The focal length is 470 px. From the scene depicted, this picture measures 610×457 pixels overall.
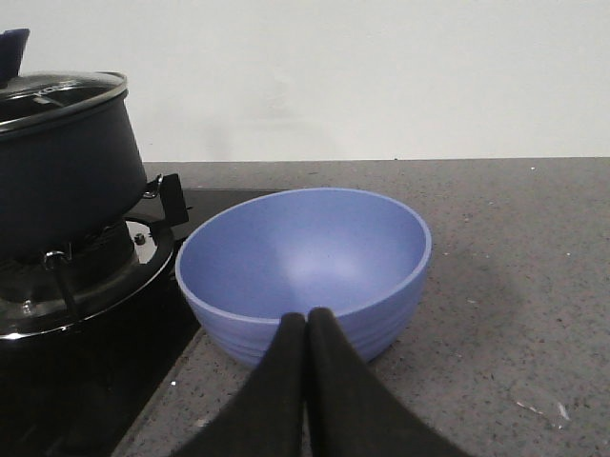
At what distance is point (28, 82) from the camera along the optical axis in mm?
334

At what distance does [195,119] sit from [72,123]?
0.332m

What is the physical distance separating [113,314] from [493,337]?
26.4 cm

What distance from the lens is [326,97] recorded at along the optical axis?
562mm

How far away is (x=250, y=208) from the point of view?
323 mm

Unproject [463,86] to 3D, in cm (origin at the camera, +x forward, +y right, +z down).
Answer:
(51.5, 17.0, -14.6)

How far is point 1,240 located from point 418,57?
0.427 meters

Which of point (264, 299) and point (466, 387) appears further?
point (264, 299)

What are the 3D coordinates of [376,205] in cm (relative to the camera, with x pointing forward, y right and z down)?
(32.5, 4.7, -0.9)

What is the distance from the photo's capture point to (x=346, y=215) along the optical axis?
0.331m

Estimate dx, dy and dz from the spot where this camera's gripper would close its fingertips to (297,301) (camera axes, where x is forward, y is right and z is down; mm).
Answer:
(204, -8, 25)

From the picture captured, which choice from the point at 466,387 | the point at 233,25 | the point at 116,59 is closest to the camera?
the point at 466,387

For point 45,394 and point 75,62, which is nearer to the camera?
point 45,394

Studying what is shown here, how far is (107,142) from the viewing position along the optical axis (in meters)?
0.327

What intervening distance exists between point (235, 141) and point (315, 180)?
146mm

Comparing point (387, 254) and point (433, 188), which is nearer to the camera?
point (387, 254)

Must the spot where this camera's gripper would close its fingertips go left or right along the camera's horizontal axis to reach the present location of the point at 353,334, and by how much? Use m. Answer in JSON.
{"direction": "right", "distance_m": 0.020}

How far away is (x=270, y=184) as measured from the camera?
0.545 m

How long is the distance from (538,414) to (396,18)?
1.342 feet

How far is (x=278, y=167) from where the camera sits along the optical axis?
0.594 metres

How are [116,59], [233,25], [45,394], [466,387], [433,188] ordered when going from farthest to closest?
[116,59], [233,25], [433,188], [45,394], [466,387]

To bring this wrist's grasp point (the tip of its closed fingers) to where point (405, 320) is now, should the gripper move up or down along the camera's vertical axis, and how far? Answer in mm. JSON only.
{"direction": "down", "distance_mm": 21}

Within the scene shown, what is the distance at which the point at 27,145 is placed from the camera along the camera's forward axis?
28.4cm

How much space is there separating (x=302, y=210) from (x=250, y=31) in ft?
1.024

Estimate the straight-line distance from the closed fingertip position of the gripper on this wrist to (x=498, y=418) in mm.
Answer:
171

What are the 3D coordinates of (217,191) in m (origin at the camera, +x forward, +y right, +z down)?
(0.529, -0.103, -0.030)

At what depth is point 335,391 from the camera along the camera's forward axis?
0.253ft
